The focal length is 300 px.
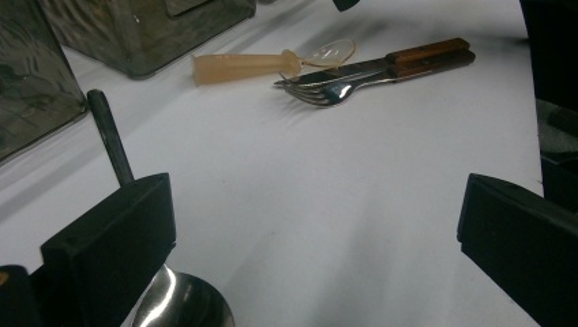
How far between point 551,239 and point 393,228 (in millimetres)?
93

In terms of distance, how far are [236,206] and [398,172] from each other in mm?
97

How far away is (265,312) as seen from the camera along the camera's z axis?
0.386 ft

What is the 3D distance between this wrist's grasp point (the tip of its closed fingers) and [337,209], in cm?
4.7

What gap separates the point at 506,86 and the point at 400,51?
0.325ft

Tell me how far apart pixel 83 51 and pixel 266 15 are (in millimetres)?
165

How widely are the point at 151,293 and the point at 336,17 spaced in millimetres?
302

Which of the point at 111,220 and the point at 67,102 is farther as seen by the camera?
the point at 67,102

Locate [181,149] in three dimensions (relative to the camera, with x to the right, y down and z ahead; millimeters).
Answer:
(-61, -8, 169)

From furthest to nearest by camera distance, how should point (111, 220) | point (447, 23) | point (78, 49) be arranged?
point (447, 23) > point (78, 49) > point (111, 220)

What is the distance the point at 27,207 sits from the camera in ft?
0.445

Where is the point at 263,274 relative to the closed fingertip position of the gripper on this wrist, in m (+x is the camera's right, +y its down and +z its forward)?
(-0.021, 0.042, 0.015)

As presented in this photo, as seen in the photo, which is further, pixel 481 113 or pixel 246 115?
pixel 481 113

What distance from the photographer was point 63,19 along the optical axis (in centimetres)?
19.9

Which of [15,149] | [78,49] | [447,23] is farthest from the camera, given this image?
[447,23]

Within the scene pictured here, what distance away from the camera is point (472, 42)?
30.8 centimetres

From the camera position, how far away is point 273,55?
225 millimetres

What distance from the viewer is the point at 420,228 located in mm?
152

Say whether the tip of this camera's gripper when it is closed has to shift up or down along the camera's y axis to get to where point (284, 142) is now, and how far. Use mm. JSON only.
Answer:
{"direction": "up", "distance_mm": 19}

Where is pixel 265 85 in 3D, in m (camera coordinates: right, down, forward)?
(-0.017, -0.057, 0.218)

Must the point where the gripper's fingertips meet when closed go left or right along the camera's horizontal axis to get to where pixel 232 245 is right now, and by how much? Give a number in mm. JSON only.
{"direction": "left", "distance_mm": 36}

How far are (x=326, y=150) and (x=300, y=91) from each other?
5.3 cm

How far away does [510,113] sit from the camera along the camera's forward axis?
0.750 ft

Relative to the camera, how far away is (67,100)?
16.4 cm

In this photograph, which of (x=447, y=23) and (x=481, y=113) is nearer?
(x=481, y=113)

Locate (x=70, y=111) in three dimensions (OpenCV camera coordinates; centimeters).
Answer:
(-12.5, -3.0, 16.8)

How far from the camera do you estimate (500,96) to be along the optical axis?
0.244 meters
